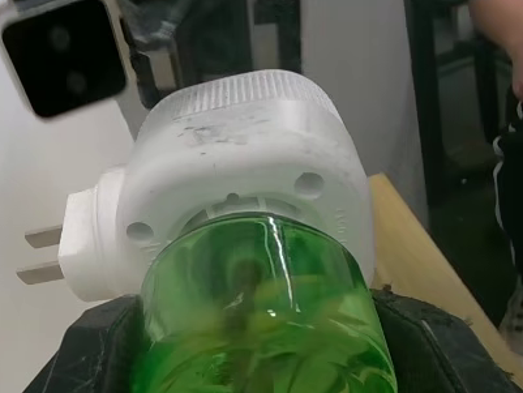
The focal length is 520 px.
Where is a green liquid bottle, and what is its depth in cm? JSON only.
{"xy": [262, 381], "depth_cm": 7.9}
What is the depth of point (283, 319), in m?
0.073
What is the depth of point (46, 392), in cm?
6.7
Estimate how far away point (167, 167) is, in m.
0.098
